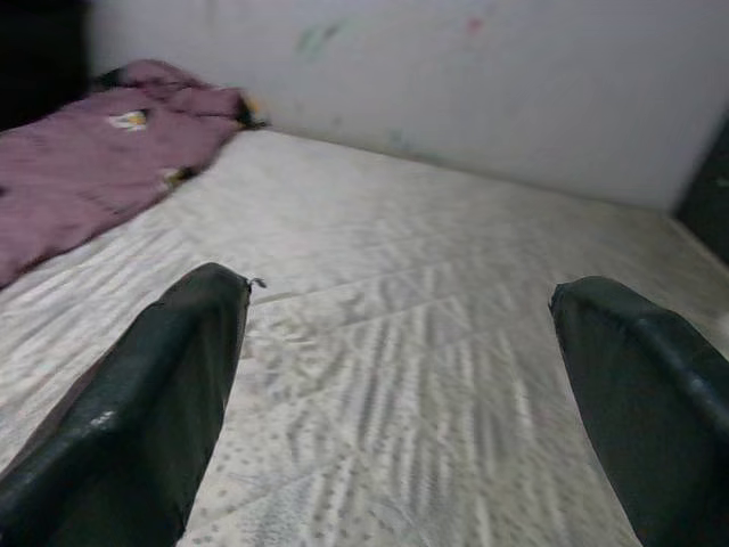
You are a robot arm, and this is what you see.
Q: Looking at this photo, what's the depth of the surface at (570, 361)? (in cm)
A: 9.7 cm
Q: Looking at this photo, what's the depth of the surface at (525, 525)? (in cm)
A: 47.4 cm
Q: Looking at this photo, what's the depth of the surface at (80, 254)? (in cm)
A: 73.6 cm
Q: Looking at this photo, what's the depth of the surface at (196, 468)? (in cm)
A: 7.7 cm
